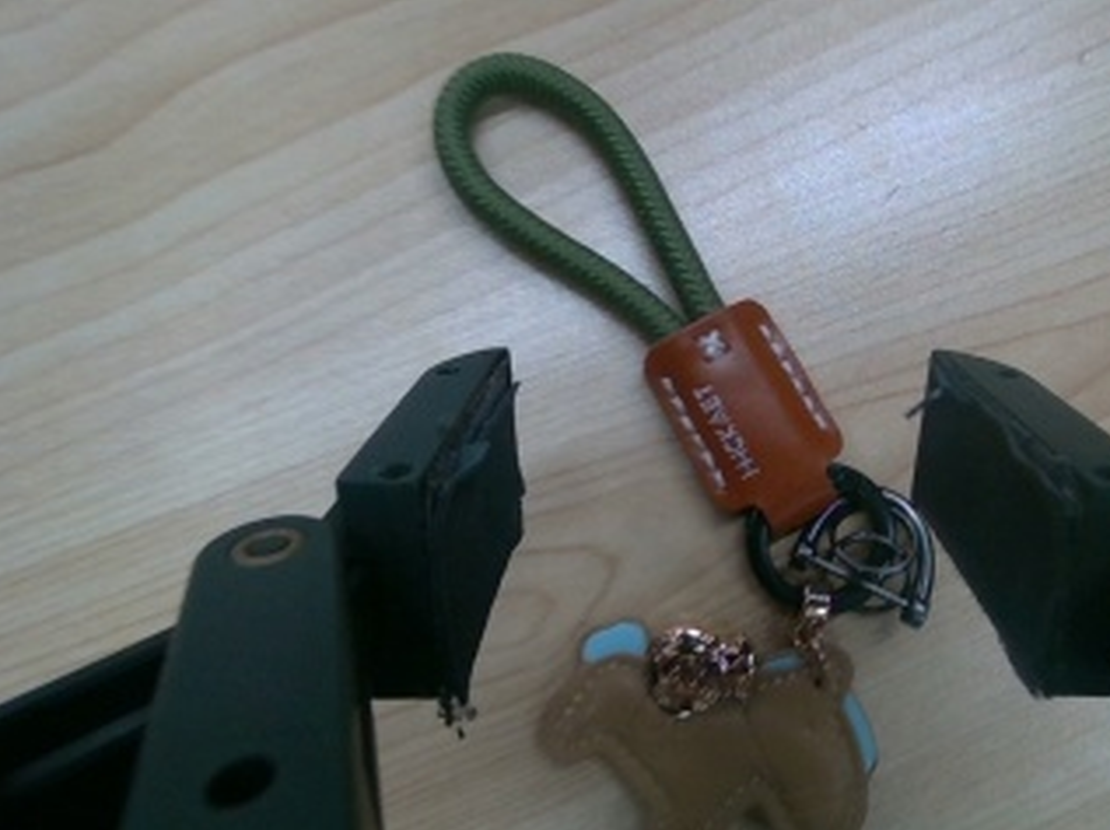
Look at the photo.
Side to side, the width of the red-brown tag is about 1 inch.
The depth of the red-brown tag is 5 inches.
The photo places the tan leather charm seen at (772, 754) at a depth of 5 inches.
